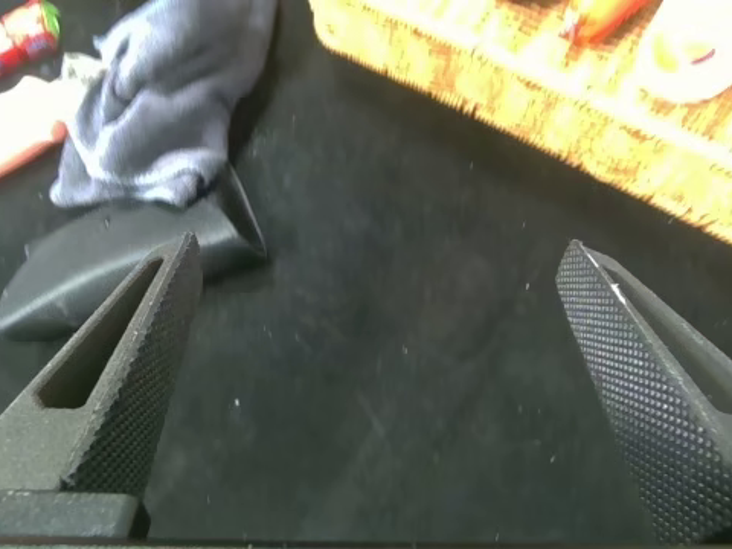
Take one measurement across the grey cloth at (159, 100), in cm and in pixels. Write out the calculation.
Real size ≈ 7.9 cm
Edges: (100, 81), (229, 123)
Apparent size = √((229 - 100)² + (123 - 81)²) = 136 px
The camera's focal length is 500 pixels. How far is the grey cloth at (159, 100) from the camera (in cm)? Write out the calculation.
Depth = focal length × real size / apparent size = 500 × 7.9 / 136 = 29.0 cm
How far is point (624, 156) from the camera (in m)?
0.241
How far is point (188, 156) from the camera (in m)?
0.304
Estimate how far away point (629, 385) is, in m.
0.097
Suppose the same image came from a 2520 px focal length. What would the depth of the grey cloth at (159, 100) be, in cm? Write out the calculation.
Depth = focal length × real size / apparent size = 2520 × 7.9 / 136 = 146.4 cm
